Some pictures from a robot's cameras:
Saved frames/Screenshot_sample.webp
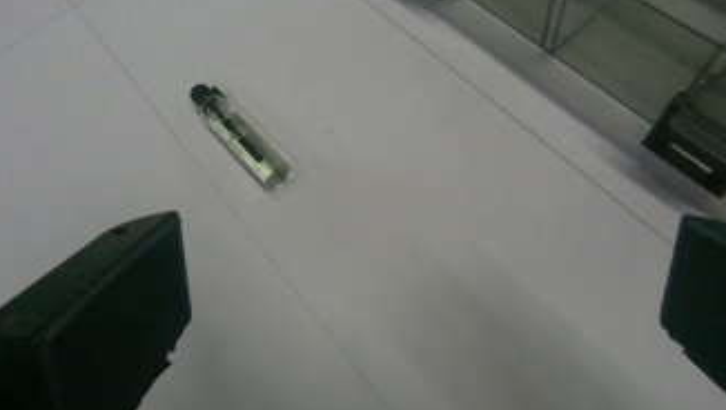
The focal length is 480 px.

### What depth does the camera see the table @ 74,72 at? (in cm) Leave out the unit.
20.6

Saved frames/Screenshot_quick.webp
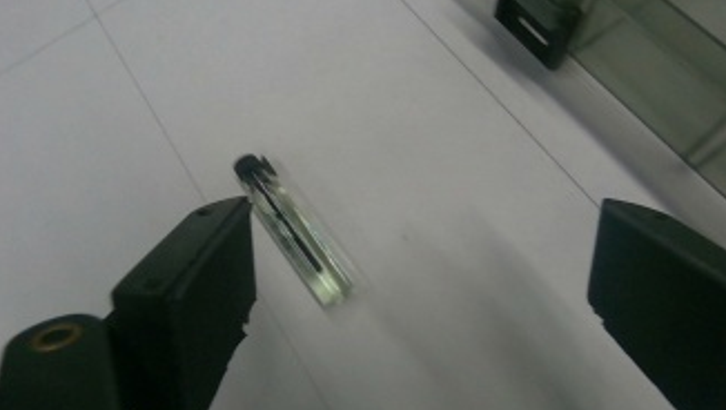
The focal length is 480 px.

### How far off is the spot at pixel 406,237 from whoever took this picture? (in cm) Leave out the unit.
13.9

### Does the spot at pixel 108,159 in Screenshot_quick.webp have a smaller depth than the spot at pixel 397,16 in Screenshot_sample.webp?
Yes

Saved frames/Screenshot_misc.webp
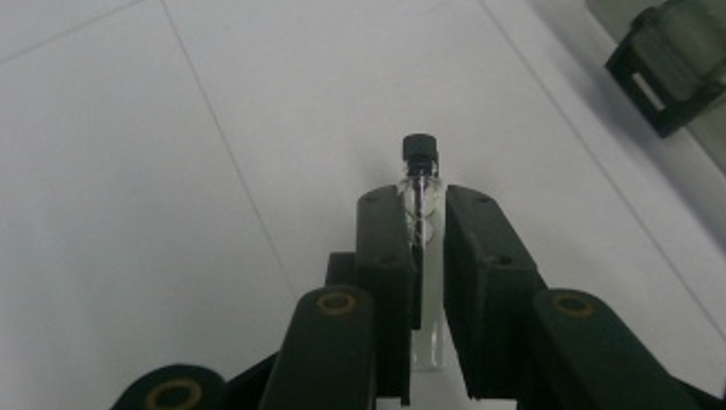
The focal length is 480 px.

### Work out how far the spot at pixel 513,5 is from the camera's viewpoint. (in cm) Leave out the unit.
15.3

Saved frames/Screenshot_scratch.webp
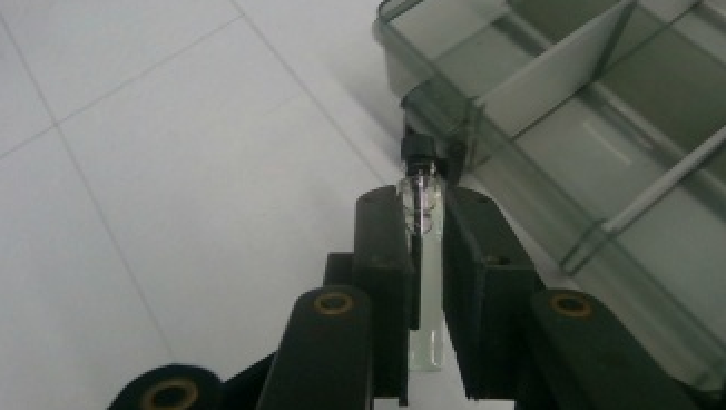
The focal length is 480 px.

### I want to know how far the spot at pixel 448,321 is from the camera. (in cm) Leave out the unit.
9.0

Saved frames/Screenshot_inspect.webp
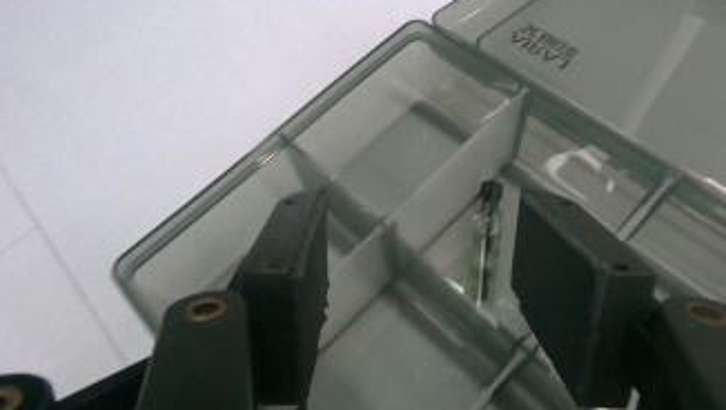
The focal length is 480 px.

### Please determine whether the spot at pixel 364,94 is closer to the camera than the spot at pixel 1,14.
Yes

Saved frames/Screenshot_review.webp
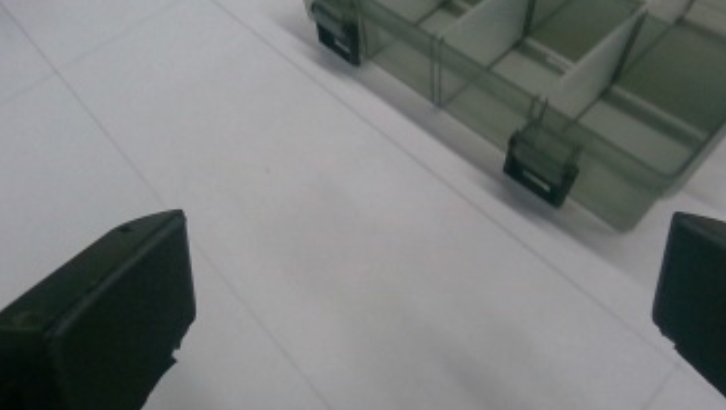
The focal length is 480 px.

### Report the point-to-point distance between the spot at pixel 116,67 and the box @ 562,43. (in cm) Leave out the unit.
22.8

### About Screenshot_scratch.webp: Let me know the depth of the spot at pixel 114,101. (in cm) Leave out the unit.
20.6

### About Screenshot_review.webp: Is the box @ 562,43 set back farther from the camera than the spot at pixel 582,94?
Yes

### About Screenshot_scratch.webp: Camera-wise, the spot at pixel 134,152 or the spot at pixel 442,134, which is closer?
spot at pixel 442,134

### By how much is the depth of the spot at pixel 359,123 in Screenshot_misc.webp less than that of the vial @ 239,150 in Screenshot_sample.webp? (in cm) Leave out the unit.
2.8

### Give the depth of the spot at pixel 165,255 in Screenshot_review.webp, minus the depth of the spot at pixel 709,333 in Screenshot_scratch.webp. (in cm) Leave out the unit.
-2.3

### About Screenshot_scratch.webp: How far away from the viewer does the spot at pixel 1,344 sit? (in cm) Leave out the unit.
16.8

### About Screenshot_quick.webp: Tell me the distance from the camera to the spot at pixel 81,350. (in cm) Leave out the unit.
6.2

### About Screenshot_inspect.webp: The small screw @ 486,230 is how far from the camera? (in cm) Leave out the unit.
16.9

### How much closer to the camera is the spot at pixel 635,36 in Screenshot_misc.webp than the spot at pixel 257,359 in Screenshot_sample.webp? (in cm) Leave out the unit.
2.5

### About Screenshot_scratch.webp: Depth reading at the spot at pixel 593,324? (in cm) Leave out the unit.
6.6

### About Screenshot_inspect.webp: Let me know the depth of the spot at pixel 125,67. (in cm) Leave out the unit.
23.7

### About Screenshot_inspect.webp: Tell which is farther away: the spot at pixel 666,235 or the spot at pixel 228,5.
spot at pixel 228,5

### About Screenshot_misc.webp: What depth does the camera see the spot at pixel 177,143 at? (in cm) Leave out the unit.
14.8

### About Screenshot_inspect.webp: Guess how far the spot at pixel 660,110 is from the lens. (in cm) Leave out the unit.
18.2

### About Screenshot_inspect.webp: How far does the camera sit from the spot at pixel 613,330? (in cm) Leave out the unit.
7.1

